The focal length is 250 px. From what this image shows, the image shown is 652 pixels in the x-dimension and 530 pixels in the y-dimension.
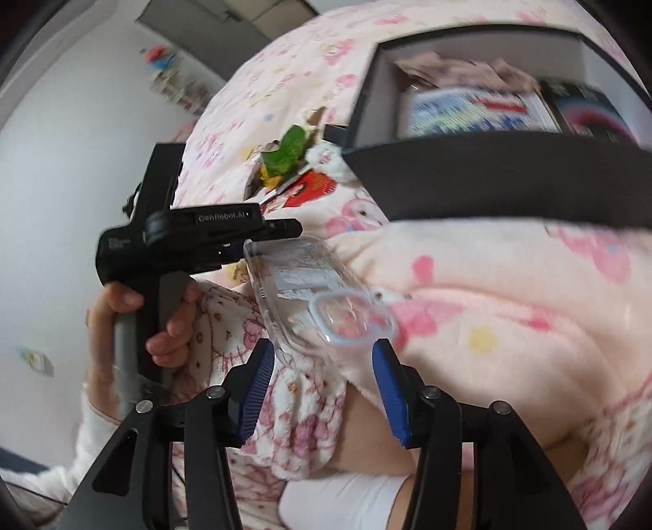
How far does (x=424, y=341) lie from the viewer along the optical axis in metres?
0.141

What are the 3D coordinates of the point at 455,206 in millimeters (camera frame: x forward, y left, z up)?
(165, -99, 53)

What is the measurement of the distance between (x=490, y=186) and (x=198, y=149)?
0.936 metres

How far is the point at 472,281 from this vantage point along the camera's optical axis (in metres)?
0.143

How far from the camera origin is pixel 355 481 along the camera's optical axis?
0.525 feet

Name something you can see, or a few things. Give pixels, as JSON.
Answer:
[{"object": "clear phone case", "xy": [318, 298]}, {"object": "white wall", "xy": [61, 143]}]

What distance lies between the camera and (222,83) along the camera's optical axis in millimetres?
2077

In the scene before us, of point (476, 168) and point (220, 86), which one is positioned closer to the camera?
point (476, 168)

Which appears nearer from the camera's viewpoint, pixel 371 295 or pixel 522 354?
pixel 522 354

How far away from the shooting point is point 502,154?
10.3cm

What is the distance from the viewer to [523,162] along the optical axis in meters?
0.100

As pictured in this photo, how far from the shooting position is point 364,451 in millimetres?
146

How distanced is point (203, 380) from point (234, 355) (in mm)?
37

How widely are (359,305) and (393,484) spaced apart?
151 millimetres

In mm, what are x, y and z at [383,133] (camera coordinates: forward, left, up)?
(206, -56, 137)

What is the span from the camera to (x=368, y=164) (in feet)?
0.512

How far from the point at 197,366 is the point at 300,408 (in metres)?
0.095

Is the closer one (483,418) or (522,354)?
(483,418)
